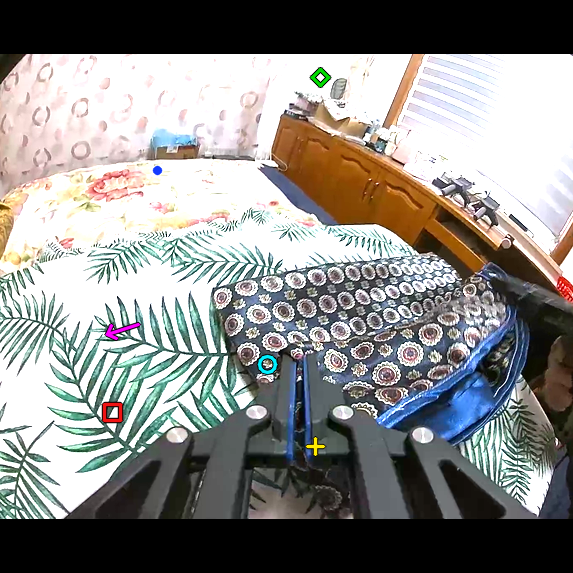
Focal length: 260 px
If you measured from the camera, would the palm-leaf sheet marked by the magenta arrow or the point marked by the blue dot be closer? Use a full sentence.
In the comparison between the palm-leaf sheet marked by the magenta arrow and the point marked by the blue dot, the closer to the camera is the palm-leaf sheet marked by the magenta arrow.

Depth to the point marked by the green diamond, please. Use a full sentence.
Along the camera's viewing axis, the point marked by the green diamond is 63.9 inches out.

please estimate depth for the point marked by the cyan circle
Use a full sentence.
The camera's distance to the point marked by the cyan circle comes out to 6.0 inches.

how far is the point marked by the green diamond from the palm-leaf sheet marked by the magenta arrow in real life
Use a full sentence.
The straight-line distance between the palm-leaf sheet marked by the magenta arrow and the point marked by the green diamond is 93.1 inches.

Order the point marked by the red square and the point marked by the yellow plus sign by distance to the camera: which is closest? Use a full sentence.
Of the point marked by the red square and the point marked by the yellow plus sign, nearest the camera position is the point marked by the yellow plus sign.

